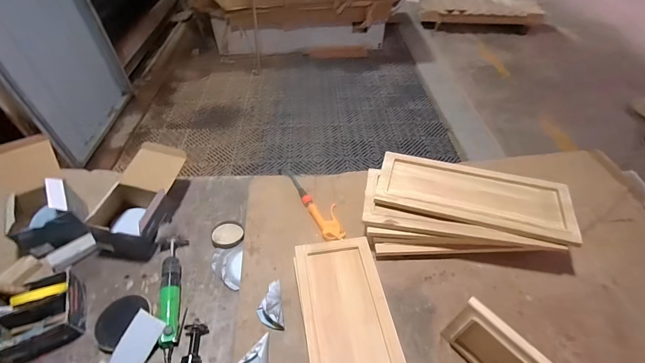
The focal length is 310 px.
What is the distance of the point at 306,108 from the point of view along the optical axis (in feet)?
8.960

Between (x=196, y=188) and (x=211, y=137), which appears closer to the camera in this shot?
(x=196, y=188)

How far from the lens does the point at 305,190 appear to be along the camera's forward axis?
0.964 metres

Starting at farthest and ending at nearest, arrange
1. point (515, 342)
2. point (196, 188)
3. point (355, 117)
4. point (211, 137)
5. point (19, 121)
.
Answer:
1. point (355, 117)
2. point (211, 137)
3. point (19, 121)
4. point (196, 188)
5. point (515, 342)

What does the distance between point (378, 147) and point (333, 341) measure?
191.8cm

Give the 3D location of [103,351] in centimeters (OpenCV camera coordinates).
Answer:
(-46.6, 36.1, 66.4)

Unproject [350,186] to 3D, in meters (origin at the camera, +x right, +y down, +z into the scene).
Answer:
(0.089, 0.015, 1.002)

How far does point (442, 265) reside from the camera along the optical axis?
31.33 inches

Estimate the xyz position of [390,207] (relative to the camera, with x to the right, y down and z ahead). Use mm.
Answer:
(170, 64, 780)

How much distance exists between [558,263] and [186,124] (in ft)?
8.447

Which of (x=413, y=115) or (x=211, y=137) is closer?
(x=211, y=137)

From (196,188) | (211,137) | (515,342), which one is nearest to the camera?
(515,342)

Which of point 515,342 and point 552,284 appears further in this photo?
point 552,284

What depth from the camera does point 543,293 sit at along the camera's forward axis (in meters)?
0.735

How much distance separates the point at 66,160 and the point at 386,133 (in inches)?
88.03

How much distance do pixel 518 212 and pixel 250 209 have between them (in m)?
0.692

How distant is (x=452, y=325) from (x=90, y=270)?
0.870 m

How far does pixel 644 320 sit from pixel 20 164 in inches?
61.98

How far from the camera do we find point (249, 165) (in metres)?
2.245

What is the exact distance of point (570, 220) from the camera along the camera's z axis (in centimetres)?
73.0

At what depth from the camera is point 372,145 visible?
241.3 cm

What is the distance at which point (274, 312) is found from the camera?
68.6 cm

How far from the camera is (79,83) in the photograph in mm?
2177
